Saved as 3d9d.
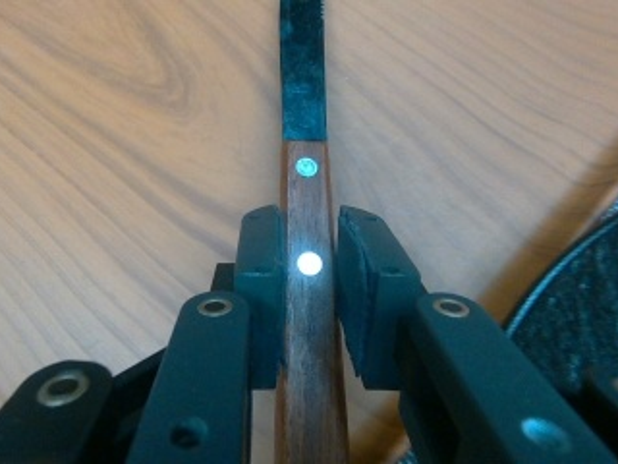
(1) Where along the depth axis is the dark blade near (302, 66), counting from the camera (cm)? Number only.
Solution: 11.5
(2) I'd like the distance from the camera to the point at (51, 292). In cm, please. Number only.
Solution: 12.4
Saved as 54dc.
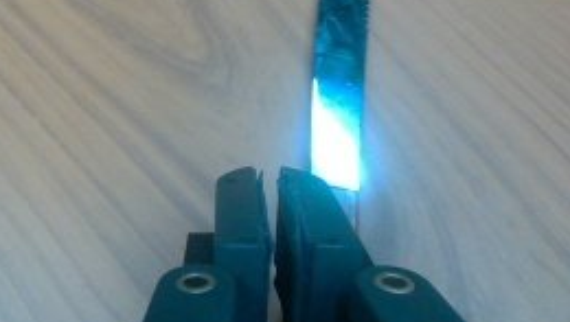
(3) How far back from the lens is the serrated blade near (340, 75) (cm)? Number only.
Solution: 14.3
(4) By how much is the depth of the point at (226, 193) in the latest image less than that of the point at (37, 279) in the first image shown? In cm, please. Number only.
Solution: 3.6
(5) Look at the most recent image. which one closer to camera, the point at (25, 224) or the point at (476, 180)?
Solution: point at (25, 224)
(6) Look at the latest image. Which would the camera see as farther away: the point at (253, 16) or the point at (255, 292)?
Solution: point at (253, 16)
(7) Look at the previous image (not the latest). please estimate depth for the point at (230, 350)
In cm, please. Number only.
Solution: 6.1
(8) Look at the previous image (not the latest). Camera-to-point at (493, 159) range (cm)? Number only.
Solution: 13.7
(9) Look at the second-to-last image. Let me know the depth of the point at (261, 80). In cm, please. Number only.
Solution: 14.4
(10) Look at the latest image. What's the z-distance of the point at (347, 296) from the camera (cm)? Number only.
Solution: 7.5
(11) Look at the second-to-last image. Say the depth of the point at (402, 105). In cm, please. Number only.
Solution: 14.2
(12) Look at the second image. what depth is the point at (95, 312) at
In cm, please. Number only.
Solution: 11.0
